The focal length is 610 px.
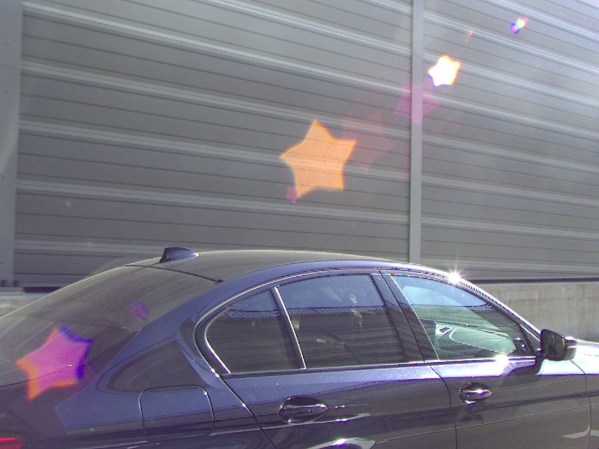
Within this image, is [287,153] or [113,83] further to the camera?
[287,153]

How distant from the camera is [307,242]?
689 cm

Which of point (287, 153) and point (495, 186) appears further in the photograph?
point (495, 186)

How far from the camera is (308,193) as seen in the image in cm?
689

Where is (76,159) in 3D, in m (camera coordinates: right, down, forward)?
(-1.99, -0.56, 5.30)

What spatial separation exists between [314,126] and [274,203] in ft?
3.24

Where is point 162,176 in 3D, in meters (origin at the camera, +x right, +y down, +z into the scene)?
(-1.33, -0.45, 5.83)

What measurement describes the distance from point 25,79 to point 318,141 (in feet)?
10.5

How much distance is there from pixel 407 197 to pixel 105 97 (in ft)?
13.0

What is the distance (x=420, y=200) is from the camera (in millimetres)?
7957

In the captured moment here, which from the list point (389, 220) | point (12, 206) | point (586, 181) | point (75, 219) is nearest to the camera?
point (12, 206)

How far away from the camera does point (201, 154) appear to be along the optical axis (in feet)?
20.0

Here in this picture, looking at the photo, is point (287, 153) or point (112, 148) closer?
point (112, 148)

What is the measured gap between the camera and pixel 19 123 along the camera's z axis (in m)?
5.03

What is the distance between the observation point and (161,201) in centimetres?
580

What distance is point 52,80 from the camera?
5.24 m

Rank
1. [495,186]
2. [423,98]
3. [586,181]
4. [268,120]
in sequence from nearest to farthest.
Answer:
[268,120] < [423,98] < [495,186] < [586,181]

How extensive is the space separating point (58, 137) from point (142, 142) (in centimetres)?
82

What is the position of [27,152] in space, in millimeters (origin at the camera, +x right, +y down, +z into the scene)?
(-2362, -606, 5093)

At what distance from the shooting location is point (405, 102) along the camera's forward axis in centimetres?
788

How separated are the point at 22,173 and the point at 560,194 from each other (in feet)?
25.7

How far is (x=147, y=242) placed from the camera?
5.73 metres

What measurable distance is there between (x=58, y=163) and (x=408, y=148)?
4.34 metres
